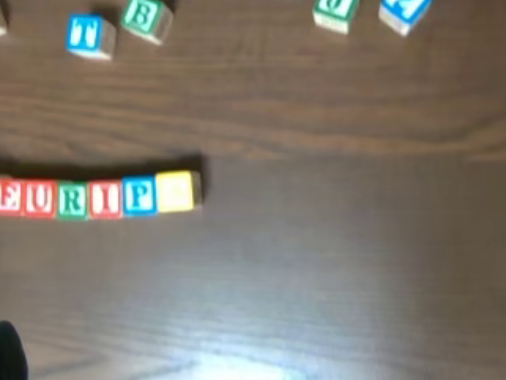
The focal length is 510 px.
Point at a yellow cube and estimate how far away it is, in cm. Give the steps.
Pixel: (180, 191)
Edge pixels: (156, 191), (199, 191)
Span in pixels = 199 − 156 = 43 px
Real span ≈ 3.5 cm
Depth = focal length × real span ÷ span in pixels = 510 × 3.5 ÷ 43 = 41.5 cm
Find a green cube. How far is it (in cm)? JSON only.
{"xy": [338, 0], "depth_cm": 40.7}
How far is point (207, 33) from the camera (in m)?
0.453
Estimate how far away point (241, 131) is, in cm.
44.6
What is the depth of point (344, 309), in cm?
42.6
